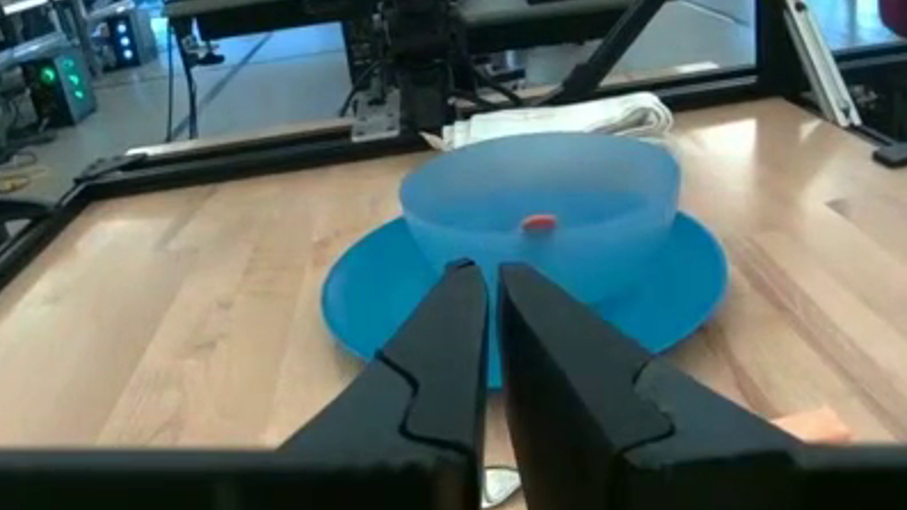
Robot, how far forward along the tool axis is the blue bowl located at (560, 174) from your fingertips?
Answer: 38.9 cm.
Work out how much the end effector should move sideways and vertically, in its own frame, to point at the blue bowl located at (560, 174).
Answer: Right 8.2 cm; down 12.2 cm.
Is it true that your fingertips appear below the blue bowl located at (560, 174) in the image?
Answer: Yes.
